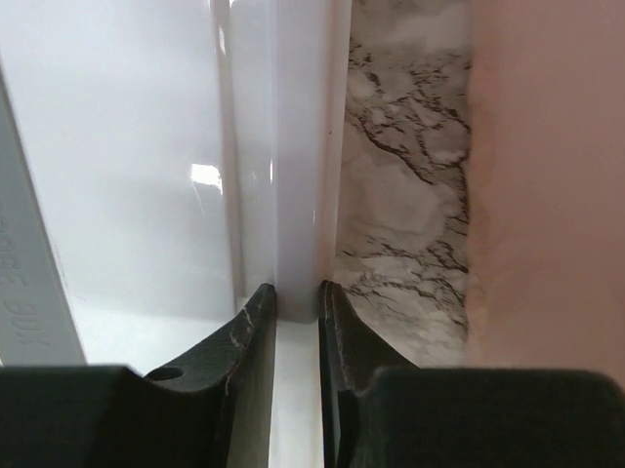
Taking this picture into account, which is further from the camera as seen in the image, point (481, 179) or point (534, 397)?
point (481, 179)

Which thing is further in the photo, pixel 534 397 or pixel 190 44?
pixel 190 44

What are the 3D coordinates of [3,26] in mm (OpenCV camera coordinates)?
(-96, -65, 134)

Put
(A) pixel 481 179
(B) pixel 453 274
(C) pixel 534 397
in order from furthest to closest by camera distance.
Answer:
(B) pixel 453 274
(A) pixel 481 179
(C) pixel 534 397

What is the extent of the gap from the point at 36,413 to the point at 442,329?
0.185m

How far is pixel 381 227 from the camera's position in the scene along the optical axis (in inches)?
6.69

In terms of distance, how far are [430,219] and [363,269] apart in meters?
0.034

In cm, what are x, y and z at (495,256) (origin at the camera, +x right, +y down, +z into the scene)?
(7.7, 1.0, 17.6)

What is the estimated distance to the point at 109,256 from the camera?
0.170m

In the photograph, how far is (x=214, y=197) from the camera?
0.163 metres

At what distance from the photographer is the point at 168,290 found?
178mm

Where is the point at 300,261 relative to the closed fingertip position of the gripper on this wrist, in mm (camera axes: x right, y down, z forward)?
(-1, -10, 19)

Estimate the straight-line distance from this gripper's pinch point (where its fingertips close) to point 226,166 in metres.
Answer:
0.054

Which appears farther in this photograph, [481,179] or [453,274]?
[453,274]

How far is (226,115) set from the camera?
148 mm

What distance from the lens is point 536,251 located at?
0.575ft

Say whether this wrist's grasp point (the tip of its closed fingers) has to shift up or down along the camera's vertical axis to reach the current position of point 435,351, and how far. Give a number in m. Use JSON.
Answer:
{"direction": "down", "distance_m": 0.036}

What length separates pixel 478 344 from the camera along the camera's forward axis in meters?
0.200

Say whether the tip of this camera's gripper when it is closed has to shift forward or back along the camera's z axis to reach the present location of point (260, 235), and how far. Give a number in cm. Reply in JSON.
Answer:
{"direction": "forward", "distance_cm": 2.1}

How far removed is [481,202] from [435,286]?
42 millimetres

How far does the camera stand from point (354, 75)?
14.3 cm

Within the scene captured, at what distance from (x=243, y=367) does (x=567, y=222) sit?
151mm

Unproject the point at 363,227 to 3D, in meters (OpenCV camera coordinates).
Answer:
(0.021, -0.002, 0.170)

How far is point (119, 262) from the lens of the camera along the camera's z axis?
0.171 meters

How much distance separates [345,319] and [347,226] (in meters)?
0.069

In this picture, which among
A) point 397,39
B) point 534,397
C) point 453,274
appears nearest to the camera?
point 534,397

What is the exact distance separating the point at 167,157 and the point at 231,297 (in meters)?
0.064
